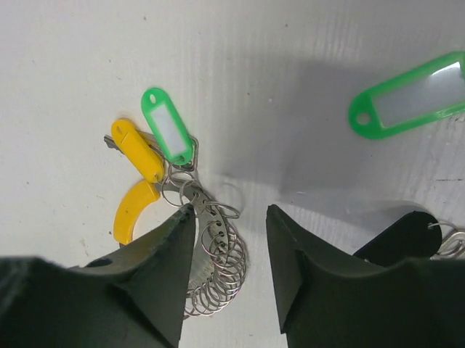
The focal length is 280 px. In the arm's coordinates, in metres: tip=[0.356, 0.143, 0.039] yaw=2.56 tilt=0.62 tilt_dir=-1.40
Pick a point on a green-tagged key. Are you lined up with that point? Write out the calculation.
Green-tagged key: pixel (160, 112)
Where the gripper would land if lowered straight down: (246, 192)
Gap right in the picture ≈ -0.055 m
Gap up in the picture ≈ 0.043 m
Picture right, in the arm's axes = (cos(yaw), sin(yaw)) = (cos(2.56), sin(2.56)) = (-0.836, 0.549)
Picture up, in the arm's axes = (-sin(yaw), cos(yaw)) = (-0.549, -0.836)
Move = gap right * picture right + gap up * picture up = -0.055 * (-0.836, 0.549) + 0.043 * (-0.549, -0.836) = (0.022, -0.066) m
New position = tip + move = (0.356, 0.143) + (0.022, -0.066) = (0.378, 0.077) m
Length of the move = sqrt(0.022^2 + (-0.066)^2) = 0.070 m
Lined up (within 0.02 m)? 0.070 >= 0.02, so no
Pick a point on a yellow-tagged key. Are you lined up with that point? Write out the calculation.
Yellow-tagged key: pixel (129, 141)
Where the gripper would land if lowered straight down: (246, 192)
Gap right in the picture ≈ -0.082 m
Gap up in the picture ≈ 0.021 m
Picture right, in the arm's axes = (cos(yaw), sin(yaw)) = (cos(2.56), sin(2.56)) = (-0.836, 0.549)
Picture up, in the arm's axes = (-sin(yaw), cos(yaw)) = (-0.549, -0.836)
Move = gap right * picture right + gap up * picture up = -0.082 * (-0.836, 0.549) + 0.021 * (-0.549, -0.836) = (0.057, -0.063) m
New position = tip + move = (0.356, 0.143) + (0.057, -0.063) = (0.413, 0.080) m
Length of the move = sqrt(0.057^2 + (-0.063)^2) = 0.085 m
Lined up (within 0.02 m)? 0.085 >= 0.02, so no
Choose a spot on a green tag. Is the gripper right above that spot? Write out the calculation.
Green tag: pixel (425, 94)
Where the gripper would land if lowered straight down: (246, 192)
Gap right in the picture ≈ 0.075 m
Gap up in the picture ≈ 0.062 m
Picture right, in the arm's axes = (cos(yaw), sin(yaw)) = (cos(2.56), sin(2.56)) = (-0.836, 0.549)
Picture up, in the arm's axes = (-sin(yaw), cos(yaw)) = (-0.549, -0.836)
Move = gap right * picture right + gap up * picture up = 0.075 * (-0.836, 0.549) + 0.062 * (-0.549, -0.836) = (-0.097, -0.011) m
New position = tip + move = (0.356, 0.143) + (-0.097, -0.011) = (0.259, 0.132) m
Length of the move = sqrt((-0.097)^2 + (-0.011)^2) = 0.098 m
Lined up (within 0.02 m)? 0.098 >= 0.02, so no
